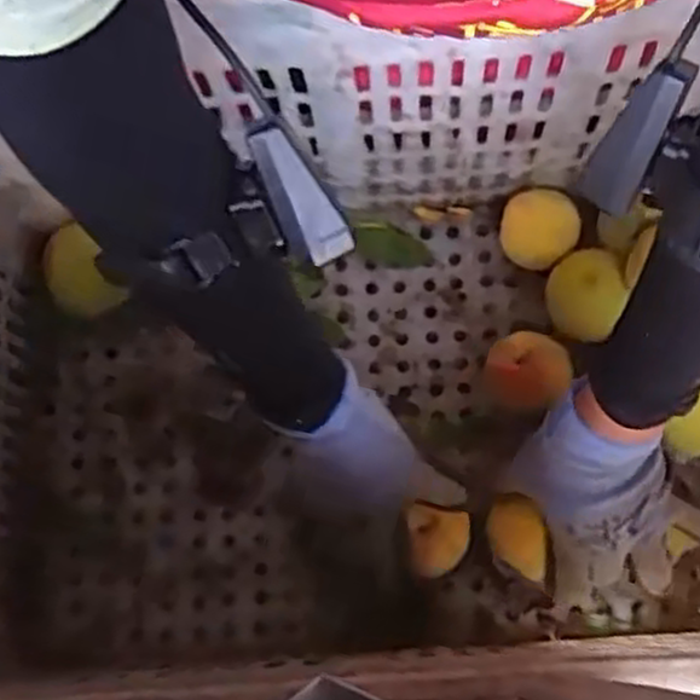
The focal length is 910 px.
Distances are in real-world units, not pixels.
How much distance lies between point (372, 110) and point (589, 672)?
0.341m

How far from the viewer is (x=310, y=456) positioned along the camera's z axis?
0.659m

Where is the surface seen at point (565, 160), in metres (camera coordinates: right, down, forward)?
(0.148, -0.129, 0.615)

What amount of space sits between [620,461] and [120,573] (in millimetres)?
352

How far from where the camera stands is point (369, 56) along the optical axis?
0.490 m

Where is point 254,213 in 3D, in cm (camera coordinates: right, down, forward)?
(-4.3, -6.2, 42.4)

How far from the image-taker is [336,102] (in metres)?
0.534

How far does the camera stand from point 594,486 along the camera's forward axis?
0.518 metres

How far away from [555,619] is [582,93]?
1.130 ft

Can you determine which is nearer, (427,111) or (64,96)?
(64,96)

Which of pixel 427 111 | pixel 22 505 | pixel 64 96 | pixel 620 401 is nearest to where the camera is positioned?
pixel 64 96

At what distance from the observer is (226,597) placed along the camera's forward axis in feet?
2.080

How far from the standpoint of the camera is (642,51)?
0.502m

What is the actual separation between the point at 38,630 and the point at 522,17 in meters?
0.503

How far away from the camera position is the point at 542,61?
0.499 metres

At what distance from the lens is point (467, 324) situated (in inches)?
27.01

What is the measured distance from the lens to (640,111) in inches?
15.66

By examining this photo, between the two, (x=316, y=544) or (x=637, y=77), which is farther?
(x=316, y=544)

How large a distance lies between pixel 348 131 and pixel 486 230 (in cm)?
17.6

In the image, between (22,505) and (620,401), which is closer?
(620,401)

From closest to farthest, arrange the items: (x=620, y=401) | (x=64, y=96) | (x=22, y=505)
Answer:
(x=64, y=96) → (x=620, y=401) → (x=22, y=505)

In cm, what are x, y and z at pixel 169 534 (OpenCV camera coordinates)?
(-12.5, 13.0, 64.7)

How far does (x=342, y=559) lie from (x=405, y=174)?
26.8cm
